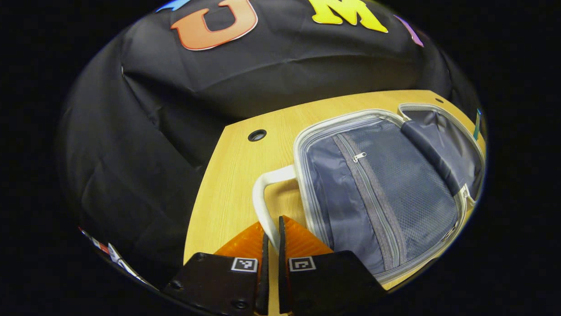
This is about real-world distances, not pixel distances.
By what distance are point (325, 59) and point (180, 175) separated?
73.5 cm

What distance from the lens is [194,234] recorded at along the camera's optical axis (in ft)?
0.699

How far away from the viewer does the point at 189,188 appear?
0.523 meters

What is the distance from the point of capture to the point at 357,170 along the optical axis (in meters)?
0.199

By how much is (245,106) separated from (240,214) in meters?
0.399

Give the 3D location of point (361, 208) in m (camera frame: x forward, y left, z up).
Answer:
(0.159, -0.107, -0.074)

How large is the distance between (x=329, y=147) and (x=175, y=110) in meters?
0.544

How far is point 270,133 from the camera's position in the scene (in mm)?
394

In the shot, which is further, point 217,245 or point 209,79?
point 209,79

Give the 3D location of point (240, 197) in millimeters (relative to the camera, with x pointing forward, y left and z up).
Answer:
(261, 76, -86)

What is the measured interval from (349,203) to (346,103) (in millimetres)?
389

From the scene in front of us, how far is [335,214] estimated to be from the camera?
165 mm

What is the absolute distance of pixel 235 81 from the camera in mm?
399

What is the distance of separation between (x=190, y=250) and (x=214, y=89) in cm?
51.7

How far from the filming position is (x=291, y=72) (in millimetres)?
396

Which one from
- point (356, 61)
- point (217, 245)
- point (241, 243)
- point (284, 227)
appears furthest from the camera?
point (356, 61)

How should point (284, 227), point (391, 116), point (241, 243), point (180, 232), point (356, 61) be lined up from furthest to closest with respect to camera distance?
1. point (180, 232)
2. point (356, 61)
3. point (391, 116)
4. point (284, 227)
5. point (241, 243)

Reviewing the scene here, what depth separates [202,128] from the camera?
19.58 inches

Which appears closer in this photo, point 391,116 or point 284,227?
point 284,227

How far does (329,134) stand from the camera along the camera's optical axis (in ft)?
0.840

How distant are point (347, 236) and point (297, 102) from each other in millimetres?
472

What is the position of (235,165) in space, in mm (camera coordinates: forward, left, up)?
(336, 109, -22)

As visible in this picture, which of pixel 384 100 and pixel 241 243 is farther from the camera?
pixel 384 100
